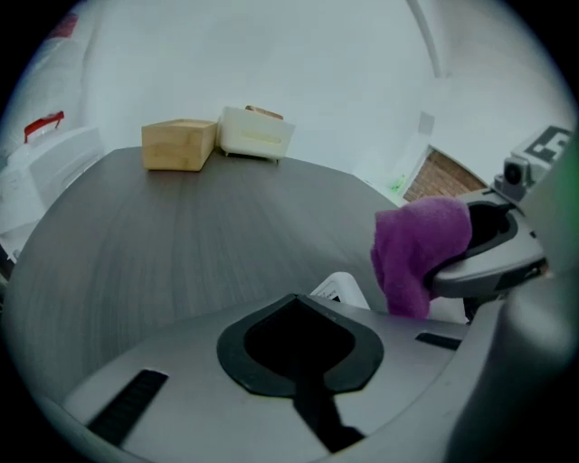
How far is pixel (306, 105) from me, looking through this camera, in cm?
About 42.2 centimeters from the camera.
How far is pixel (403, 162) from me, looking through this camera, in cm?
About 106.3 centimeters from the camera.
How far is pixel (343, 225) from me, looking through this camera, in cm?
About 24.3 centimeters from the camera.
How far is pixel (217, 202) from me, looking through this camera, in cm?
About 17.6 centimeters from the camera.
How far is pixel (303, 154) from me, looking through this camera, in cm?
About 58.2 centimeters from the camera.
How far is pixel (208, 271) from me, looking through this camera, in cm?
About 10.3 centimeters from the camera.
